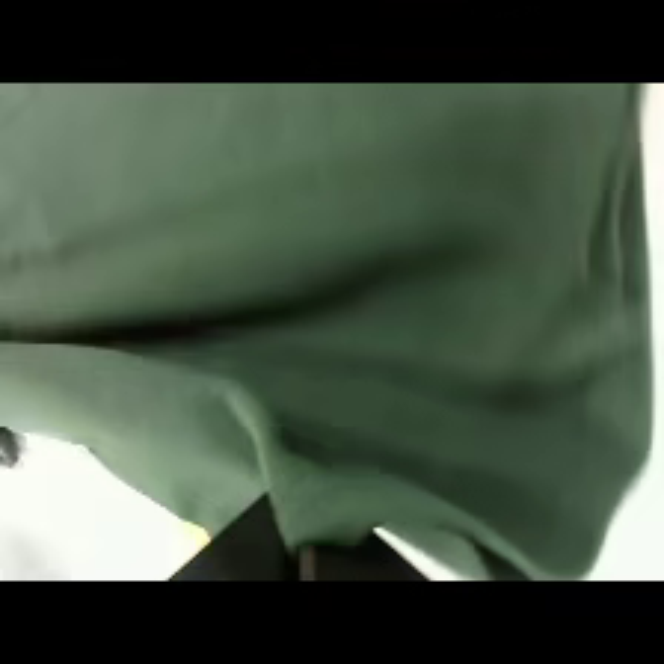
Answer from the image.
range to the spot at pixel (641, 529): 216 mm
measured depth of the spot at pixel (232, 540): 147 mm
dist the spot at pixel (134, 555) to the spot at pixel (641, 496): 329 mm
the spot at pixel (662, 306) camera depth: 193 mm
